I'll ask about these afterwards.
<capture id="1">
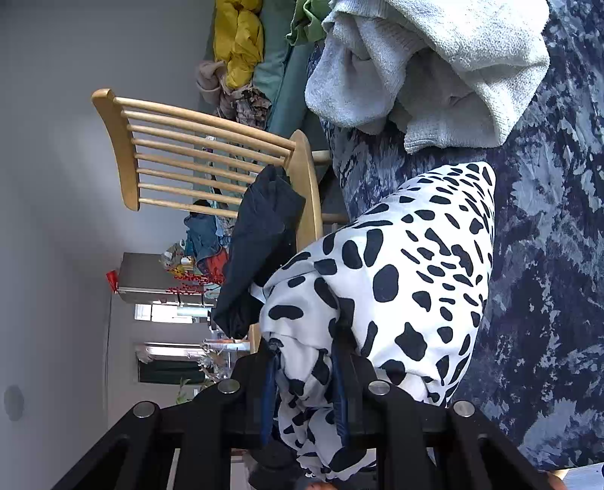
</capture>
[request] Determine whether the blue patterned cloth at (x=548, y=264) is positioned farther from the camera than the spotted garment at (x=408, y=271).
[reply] yes
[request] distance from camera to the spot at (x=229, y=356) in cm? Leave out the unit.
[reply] 102.3
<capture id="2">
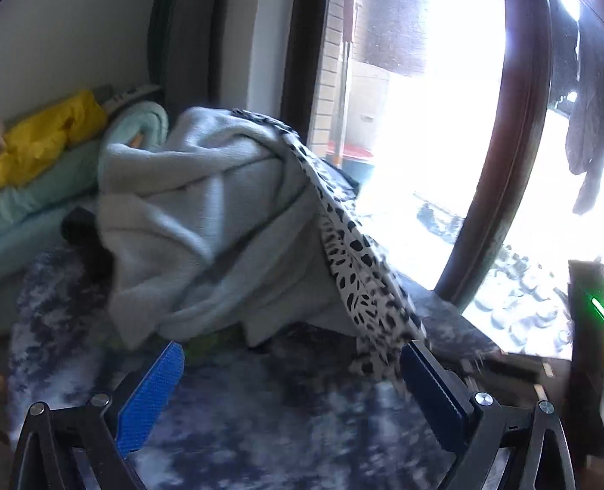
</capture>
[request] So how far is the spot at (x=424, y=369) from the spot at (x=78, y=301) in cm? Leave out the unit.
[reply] 38.8
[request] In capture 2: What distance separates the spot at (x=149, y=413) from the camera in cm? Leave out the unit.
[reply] 7.2
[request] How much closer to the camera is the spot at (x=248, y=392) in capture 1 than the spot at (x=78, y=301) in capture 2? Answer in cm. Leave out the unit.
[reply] 24.0
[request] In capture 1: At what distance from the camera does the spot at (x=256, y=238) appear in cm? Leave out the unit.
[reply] 48.4
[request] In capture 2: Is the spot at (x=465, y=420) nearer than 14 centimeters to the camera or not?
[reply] yes
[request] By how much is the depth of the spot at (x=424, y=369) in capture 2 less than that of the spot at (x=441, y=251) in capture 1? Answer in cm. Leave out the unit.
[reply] 2.6
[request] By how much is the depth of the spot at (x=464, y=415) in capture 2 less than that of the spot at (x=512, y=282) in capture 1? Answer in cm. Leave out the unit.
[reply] 11.2
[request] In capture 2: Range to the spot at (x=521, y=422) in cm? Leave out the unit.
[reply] 5.6
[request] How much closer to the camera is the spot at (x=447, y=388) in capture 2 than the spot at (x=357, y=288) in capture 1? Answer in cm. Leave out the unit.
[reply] 2.1
